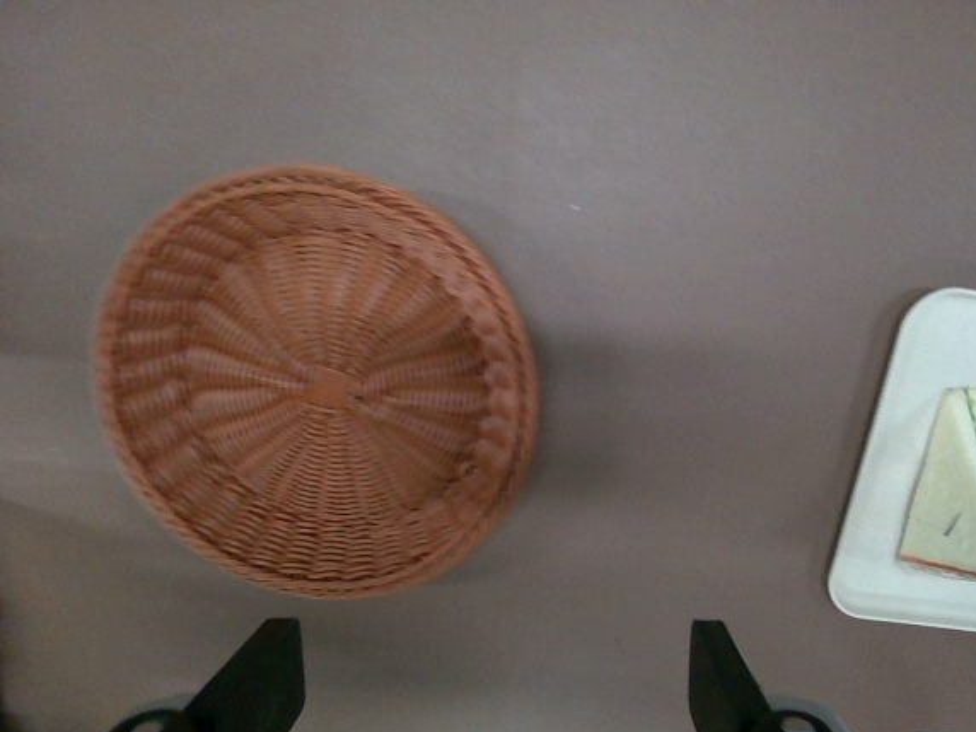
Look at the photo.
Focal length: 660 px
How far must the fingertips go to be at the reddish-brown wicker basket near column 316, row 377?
Around 35.8 cm to the reddish-brown wicker basket.
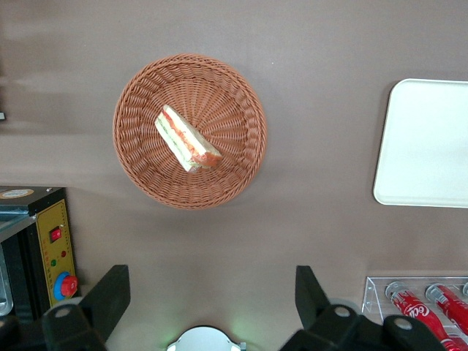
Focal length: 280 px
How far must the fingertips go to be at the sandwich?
Around 36.1 cm to the sandwich.
